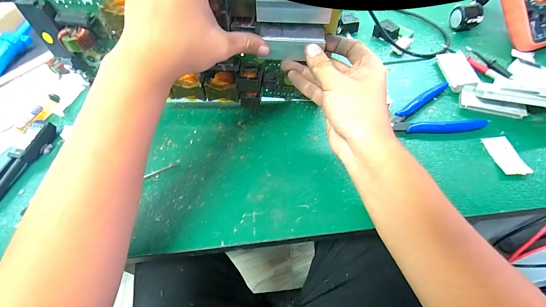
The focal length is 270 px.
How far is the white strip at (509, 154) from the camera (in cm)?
30.4
